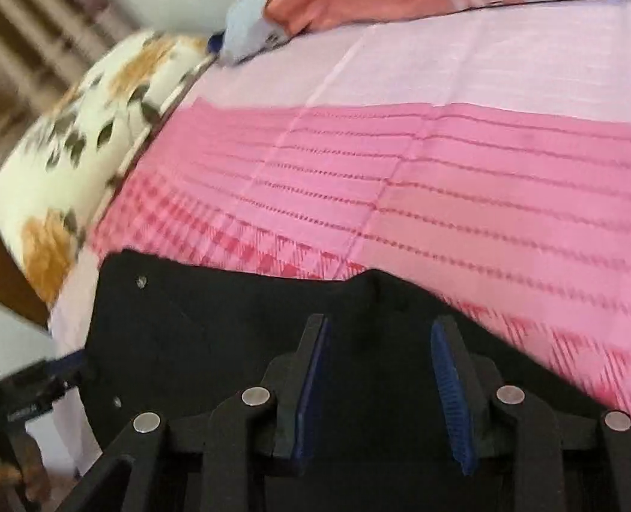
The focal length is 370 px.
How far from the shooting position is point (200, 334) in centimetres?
21.6

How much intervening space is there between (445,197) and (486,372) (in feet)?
0.444

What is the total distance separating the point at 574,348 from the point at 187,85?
2.276 feet

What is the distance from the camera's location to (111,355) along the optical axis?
11.20 inches

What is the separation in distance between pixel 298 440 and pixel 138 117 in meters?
0.665

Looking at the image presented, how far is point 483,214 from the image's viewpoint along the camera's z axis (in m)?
0.181

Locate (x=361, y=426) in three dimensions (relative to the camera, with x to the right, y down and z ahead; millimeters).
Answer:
(18, 76, 151)

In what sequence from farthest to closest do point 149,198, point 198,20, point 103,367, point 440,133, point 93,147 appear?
point 198,20 → point 93,147 → point 149,198 → point 103,367 → point 440,133

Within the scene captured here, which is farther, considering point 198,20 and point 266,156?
point 198,20

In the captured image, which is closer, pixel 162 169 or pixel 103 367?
pixel 103 367

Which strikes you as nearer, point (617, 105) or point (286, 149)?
point (617, 105)

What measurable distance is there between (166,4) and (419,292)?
1007 millimetres

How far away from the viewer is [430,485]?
0.125 m

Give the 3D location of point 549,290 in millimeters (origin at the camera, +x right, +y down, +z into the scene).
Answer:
(104, 17, 142)

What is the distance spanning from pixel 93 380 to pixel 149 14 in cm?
100.2

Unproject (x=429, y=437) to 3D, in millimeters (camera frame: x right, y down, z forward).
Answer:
(44, 76, 134)

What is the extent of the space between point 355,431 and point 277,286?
9.7 cm

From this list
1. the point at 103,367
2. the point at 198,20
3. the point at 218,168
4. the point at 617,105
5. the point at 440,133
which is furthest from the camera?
the point at 198,20

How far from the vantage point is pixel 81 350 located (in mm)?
325

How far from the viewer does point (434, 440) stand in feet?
0.434

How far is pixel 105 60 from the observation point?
0.707 metres

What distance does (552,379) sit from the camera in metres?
0.118

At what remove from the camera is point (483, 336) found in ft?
0.471
